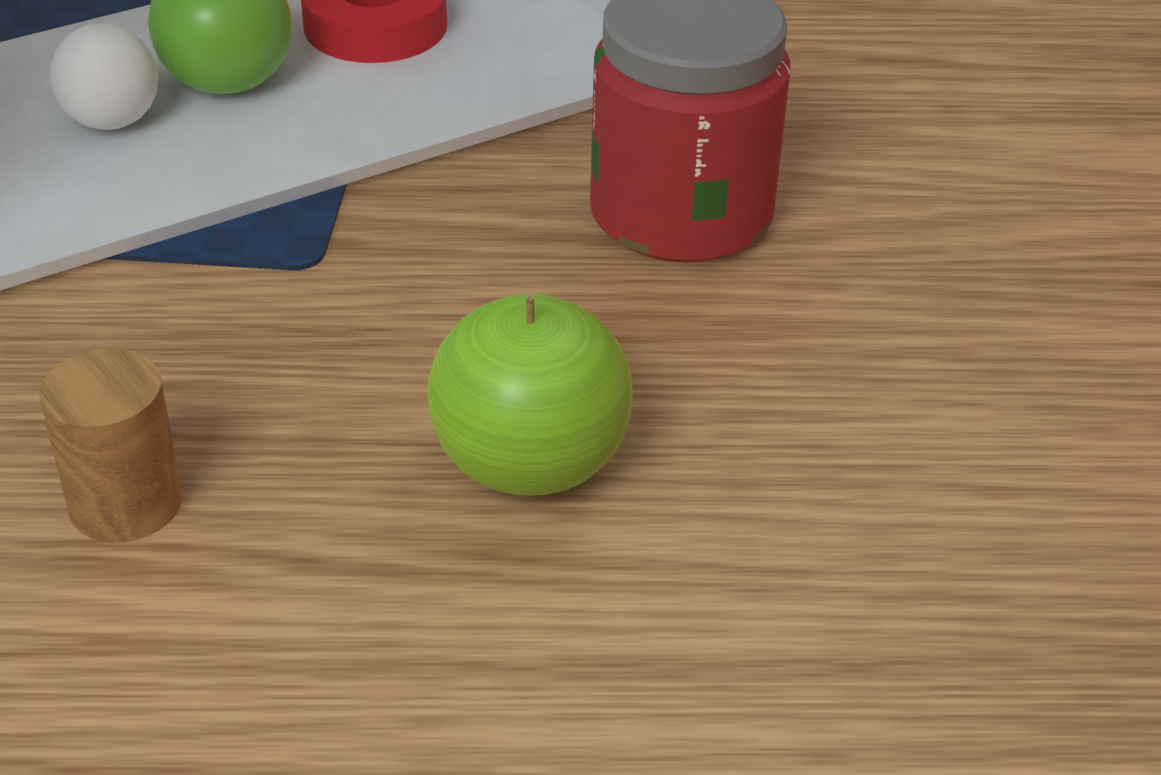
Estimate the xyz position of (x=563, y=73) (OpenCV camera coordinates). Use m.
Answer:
(-0.008, -0.148, 0.811)

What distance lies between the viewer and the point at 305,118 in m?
0.78

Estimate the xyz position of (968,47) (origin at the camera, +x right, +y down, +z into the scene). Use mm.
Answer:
(191, -168, 853)

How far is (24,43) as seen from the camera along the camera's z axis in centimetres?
82.2

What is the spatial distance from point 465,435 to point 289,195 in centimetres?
20.6

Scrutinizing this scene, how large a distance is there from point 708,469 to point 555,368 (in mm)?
84

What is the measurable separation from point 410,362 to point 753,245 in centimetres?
15.9

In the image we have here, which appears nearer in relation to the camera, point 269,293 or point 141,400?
point 141,400

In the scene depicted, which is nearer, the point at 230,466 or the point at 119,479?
the point at 119,479

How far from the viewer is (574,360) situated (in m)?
0.57

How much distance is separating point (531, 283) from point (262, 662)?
0.21 meters

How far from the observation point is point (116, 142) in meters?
0.76

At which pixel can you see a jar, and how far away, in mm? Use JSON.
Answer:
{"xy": [687, 124], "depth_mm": 666}

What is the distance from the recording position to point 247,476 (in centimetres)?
61.7

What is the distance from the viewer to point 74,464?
0.57m

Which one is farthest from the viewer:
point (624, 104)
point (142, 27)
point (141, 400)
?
point (142, 27)

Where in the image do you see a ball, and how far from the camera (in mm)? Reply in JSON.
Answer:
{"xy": [103, 76], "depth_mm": 735}

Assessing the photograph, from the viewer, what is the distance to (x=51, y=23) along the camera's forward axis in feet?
2.78

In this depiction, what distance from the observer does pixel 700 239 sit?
702mm
